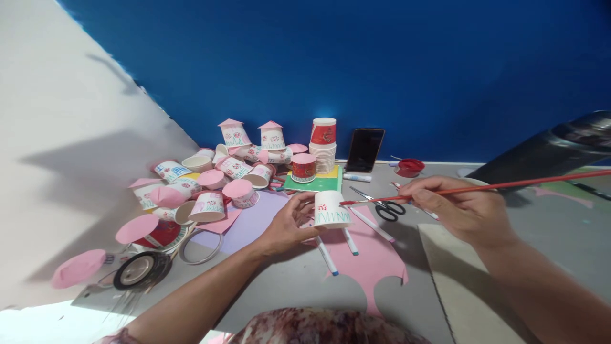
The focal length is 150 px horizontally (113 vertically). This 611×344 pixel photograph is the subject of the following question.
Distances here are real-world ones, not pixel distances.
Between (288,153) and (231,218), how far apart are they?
25.7 cm

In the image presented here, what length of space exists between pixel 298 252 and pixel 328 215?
0.141m

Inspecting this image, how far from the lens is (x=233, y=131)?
0.373m

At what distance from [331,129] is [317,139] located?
0.044 meters

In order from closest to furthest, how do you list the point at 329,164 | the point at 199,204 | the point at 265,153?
the point at 199,204
the point at 265,153
the point at 329,164

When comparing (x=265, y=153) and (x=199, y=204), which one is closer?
(x=199, y=204)

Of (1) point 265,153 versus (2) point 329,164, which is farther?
(2) point 329,164

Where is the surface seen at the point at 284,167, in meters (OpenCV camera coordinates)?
(-0.051, -0.025, 0.486)

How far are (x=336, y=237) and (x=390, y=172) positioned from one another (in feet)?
0.992

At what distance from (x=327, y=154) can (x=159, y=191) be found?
382 mm

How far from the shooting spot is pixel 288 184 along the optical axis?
43.2 cm

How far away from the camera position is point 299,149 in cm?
43.1

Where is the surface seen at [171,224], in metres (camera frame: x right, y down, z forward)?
(-0.264, 0.138, 0.312)

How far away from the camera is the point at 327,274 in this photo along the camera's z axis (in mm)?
272

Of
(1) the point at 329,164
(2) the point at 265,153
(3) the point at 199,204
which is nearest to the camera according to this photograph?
(3) the point at 199,204

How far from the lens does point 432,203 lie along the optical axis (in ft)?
0.551

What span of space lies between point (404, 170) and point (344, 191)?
188 mm

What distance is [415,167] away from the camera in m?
0.428

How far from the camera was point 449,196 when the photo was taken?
0.583 ft

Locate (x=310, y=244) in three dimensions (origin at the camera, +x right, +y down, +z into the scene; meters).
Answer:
(0.021, 0.191, 0.308)

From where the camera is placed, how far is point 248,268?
240 mm

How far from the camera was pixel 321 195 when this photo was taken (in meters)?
0.280
